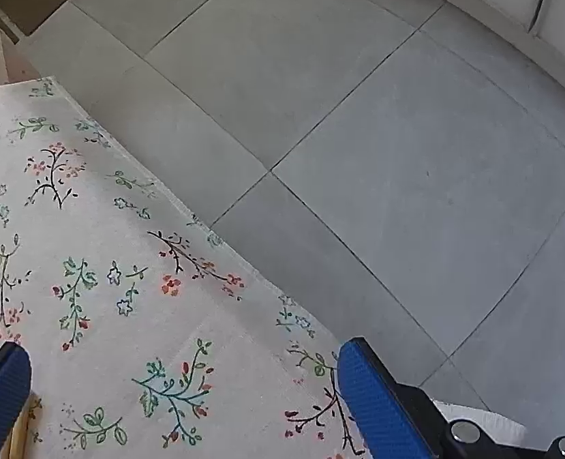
(1) Tell me how far into the scene the spot at pixel 304,347 sits, measured from the camera. Give it in millimetres.
Solution: 209 mm
(2) Give me the depth of the spot at pixel 510,360. Give it in millimetres.
Solution: 401 mm
(3) If you measured straight from the spot at pixel 304,347 to the spot at pixel 452,435 with a ruler, what would you get, in millimetres?
Solution: 137 mm
(4) So how far away from us is the spot at pixel 452,435 in this picture, in millimetres?
Solution: 76 mm
(5) Could you work out the distance between the spot at pixel 105,433 and the spot at pixel 407,217, in millimetres?
Solution: 377 mm
(6) The spot at pixel 98,314: more than 300 mm from the lens or not?
Solution: no
